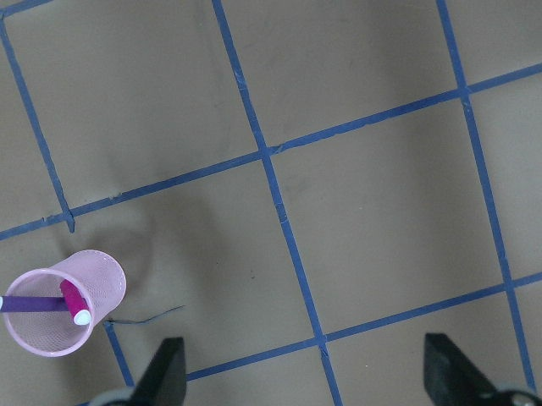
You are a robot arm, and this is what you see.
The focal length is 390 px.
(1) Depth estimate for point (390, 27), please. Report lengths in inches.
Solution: About 17.4 in
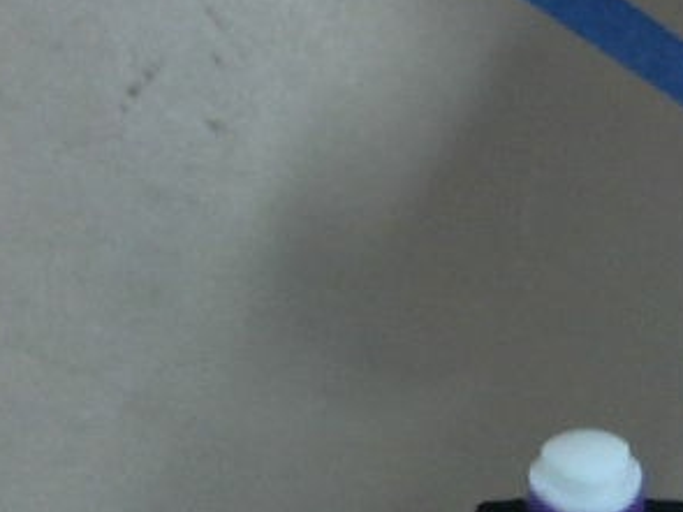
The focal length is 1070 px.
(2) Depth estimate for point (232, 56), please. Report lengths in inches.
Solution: About 7.6 in
